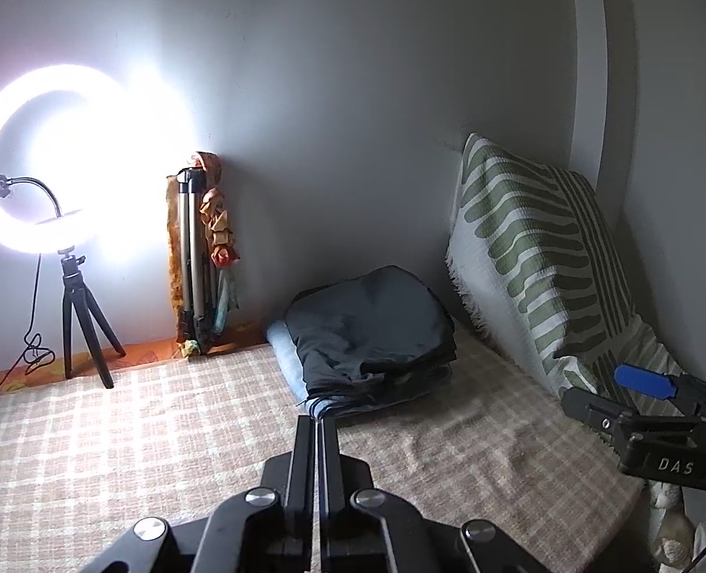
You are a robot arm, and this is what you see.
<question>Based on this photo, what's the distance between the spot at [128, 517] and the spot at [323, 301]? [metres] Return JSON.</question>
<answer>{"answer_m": 0.468}</answer>
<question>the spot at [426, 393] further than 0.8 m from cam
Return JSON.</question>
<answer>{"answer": false}</answer>
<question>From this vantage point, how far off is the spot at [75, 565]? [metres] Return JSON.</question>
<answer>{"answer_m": 0.183}</answer>
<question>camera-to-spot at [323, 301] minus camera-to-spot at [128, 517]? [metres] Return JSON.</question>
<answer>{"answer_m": 0.369}</answer>
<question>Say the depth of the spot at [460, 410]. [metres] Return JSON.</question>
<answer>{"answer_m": 0.524}</answer>
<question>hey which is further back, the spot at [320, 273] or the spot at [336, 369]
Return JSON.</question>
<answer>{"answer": "spot at [320, 273]"}</answer>
